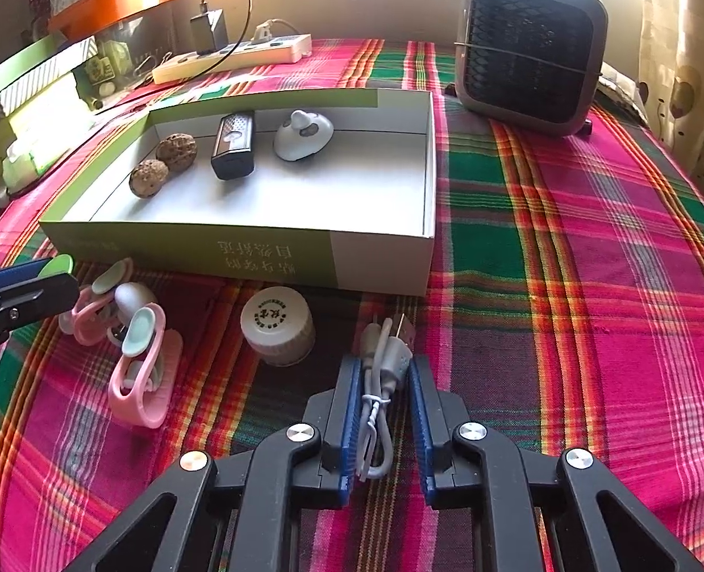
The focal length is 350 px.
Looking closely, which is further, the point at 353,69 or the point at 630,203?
the point at 353,69

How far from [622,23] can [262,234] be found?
666mm

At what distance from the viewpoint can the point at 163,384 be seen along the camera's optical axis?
0.126 meters

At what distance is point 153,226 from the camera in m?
0.140

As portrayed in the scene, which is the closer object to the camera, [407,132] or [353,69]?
[407,132]

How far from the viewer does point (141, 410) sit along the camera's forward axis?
0.351ft

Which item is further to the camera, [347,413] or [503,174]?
[503,174]

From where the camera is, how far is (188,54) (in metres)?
0.438

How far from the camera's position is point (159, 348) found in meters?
0.124

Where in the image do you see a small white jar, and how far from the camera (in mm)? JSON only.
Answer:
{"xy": [277, 325], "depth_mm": 125}

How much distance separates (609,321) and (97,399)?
9.61 inches

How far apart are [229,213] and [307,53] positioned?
0.350m

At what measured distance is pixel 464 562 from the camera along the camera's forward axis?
3.29 inches

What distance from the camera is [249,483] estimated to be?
64 mm

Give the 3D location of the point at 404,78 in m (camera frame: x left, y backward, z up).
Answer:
(-0.052, -0.322, 0.220)

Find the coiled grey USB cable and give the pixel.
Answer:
(375,408)

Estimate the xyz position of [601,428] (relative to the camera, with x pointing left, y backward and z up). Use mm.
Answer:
(-97, -104, -58)

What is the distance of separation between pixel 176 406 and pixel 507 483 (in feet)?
0.404

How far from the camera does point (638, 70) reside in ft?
0.994
